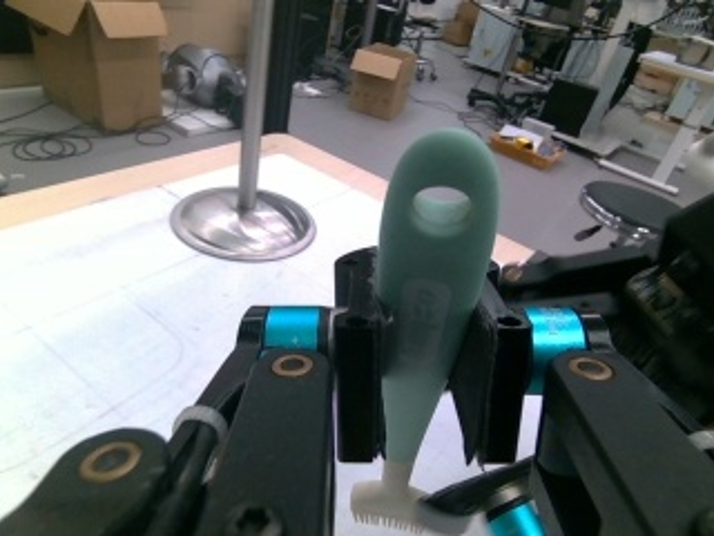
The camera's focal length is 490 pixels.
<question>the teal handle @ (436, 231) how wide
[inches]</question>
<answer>0.7 inches</answer>
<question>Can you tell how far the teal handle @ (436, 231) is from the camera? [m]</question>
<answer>0.085 metres</answer>
